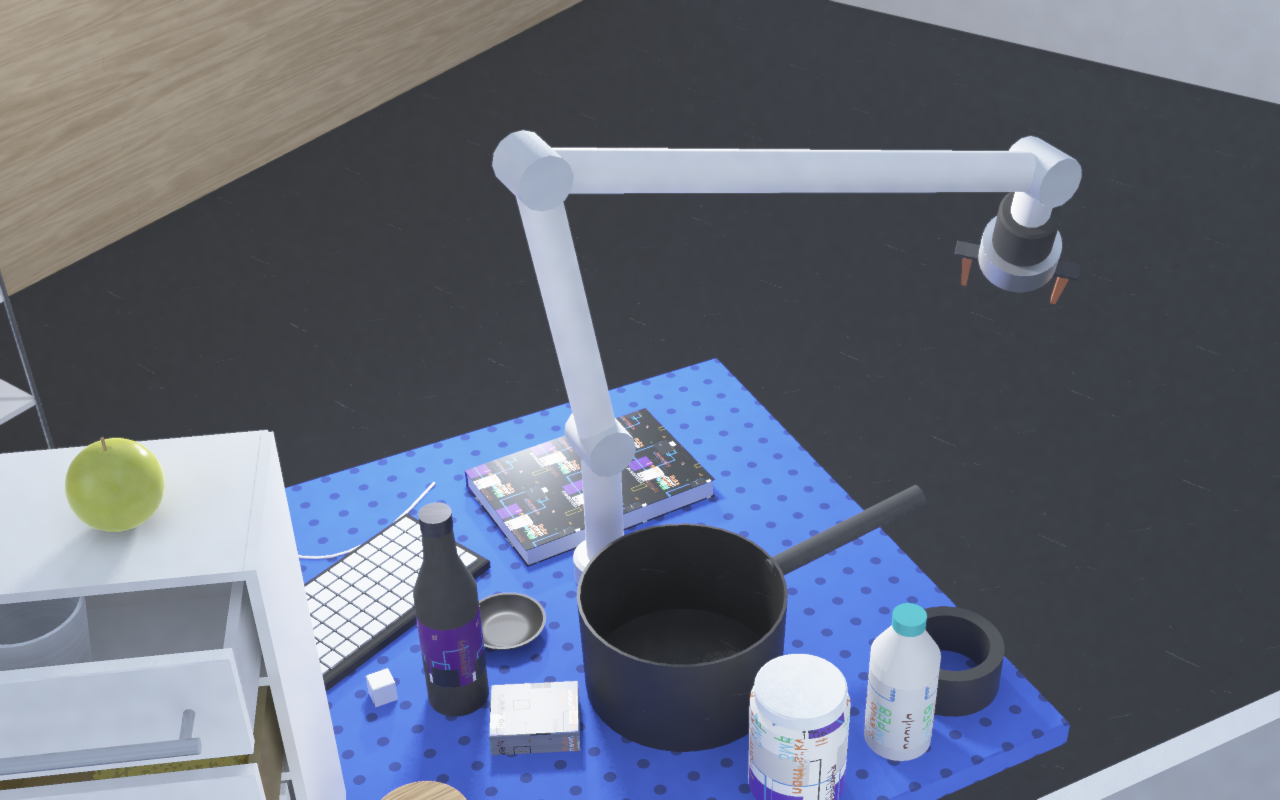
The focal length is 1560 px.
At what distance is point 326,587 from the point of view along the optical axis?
1.65 meters

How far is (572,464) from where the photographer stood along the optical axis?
5.875 feet

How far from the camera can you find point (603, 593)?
61.25 inches

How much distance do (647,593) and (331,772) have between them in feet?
1.28

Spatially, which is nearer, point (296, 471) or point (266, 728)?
point (266, 728)

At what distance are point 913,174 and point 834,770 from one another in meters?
0.55

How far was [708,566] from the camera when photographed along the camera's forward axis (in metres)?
1.58

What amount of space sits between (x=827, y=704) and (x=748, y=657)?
10.4 centimetres

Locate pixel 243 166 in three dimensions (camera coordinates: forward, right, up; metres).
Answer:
(4.033, -1.025, 0.604)

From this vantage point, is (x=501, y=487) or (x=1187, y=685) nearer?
(x=501, y=487)

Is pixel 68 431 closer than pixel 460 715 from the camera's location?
No

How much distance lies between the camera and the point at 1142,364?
3242 mm

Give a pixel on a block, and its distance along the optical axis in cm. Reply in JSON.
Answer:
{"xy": [381, 687], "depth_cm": 151.2}

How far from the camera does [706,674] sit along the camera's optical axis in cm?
140.7

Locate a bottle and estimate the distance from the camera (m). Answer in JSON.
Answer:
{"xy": [902, 687], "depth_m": 1.396}

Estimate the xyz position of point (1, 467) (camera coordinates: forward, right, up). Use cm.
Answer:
(116.8, -47.8, -5.1)

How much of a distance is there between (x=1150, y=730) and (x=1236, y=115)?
2.31 m

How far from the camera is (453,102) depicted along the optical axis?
4.37m

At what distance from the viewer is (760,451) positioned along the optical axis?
1.84 meters
